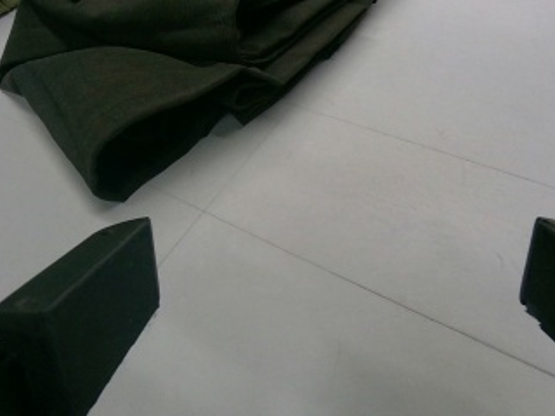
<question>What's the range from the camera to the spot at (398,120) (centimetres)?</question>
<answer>22.3</answer>
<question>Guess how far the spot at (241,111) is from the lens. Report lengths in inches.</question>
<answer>8.9</answer>
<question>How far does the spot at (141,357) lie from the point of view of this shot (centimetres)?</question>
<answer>16.3</answer>
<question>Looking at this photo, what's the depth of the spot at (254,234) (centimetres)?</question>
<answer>19.0</answer>
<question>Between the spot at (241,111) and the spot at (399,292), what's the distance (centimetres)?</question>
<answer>13.6</answer>
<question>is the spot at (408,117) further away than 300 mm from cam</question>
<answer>nope</answer>
